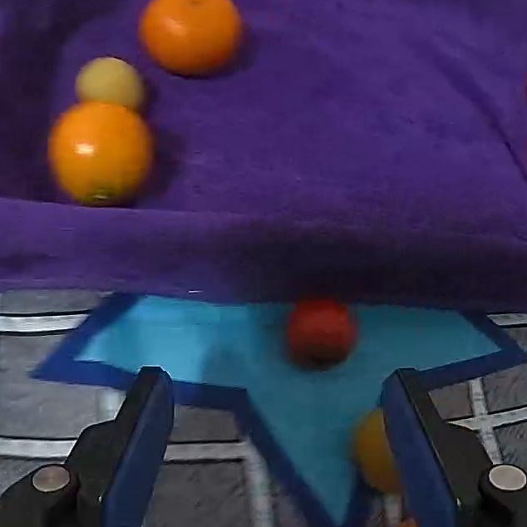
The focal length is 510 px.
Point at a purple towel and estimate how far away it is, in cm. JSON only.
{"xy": [329, 172], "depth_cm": 19.9}
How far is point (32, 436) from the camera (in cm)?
12.9
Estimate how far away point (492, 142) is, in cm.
23.6
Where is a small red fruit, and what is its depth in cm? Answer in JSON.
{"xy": [321, 332], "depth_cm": 14.9}
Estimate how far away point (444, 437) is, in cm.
8.7
